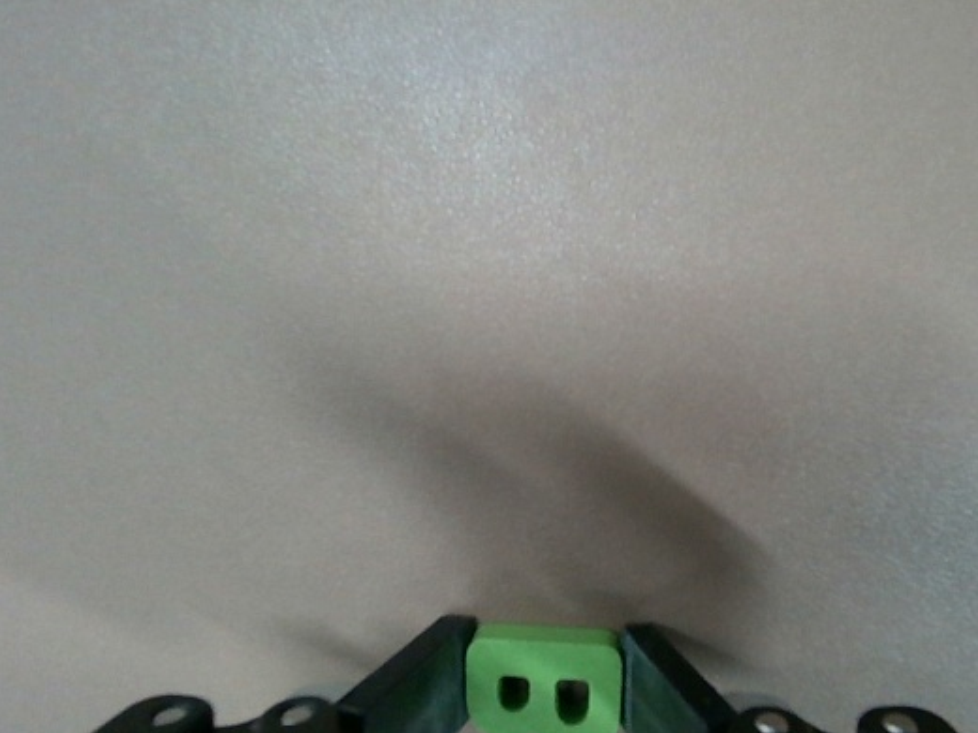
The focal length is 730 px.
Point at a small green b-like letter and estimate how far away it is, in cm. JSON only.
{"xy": [542, 683], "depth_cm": 13.9}
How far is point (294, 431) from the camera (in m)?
0.145
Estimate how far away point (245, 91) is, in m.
0.136
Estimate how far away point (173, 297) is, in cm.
14.2
